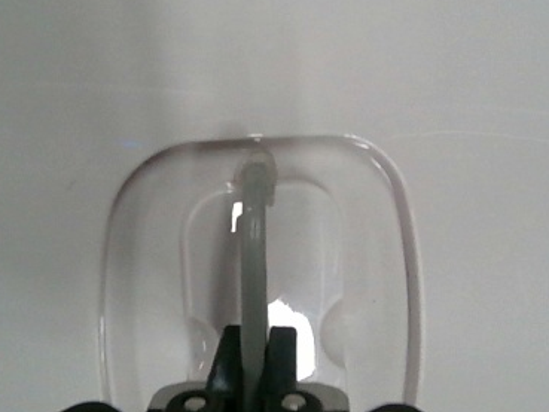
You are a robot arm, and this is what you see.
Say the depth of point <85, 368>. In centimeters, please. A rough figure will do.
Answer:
Looks like 17cm.
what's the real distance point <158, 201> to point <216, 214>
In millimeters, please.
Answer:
Approximately 17mm.
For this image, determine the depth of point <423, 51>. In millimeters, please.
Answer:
178mm from the camera.
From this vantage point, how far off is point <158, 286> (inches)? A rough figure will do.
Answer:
I'd say 7in.
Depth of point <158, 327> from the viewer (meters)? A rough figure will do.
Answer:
Maybe 0.17m.
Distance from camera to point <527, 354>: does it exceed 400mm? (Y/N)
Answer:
N.
